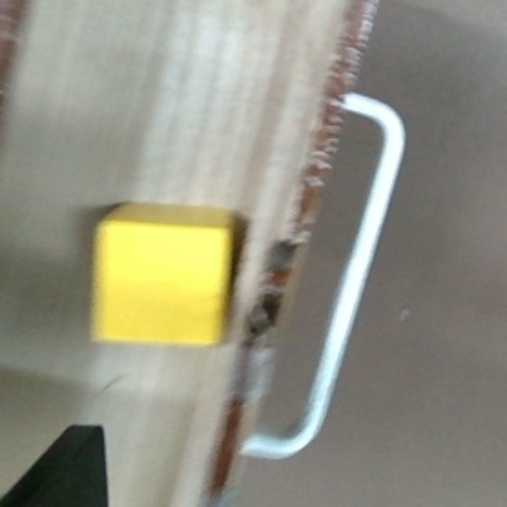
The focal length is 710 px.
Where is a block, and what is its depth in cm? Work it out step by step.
Position in the image: (161, 276)
Edges: (164, 345), (170, 207)
Size in the image = √((170 - 164)² + (345 - 207)²) = 138 px
True size ≈ 5.8 cm
Distance from the camera = focal length × true size / size in the image = 710 × 5.8 / 138 = 29.8 cm
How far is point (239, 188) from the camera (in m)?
0.319
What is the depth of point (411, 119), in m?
0.455
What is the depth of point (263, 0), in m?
0.311
